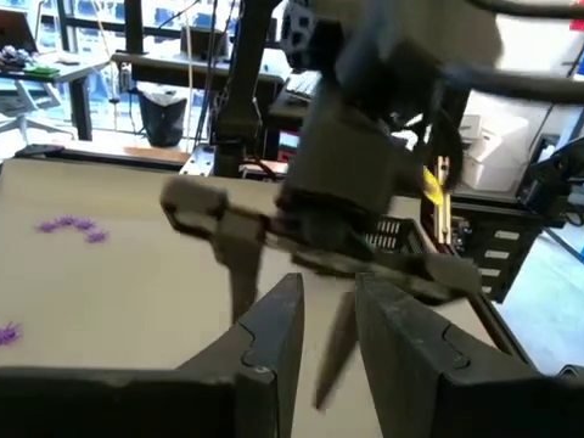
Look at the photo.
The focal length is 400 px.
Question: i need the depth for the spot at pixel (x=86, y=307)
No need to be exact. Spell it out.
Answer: forty-one centimetres

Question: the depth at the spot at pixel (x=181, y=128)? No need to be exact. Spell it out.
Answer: three hundred twenty-four centimetres

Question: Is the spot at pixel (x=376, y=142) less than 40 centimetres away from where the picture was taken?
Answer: yes

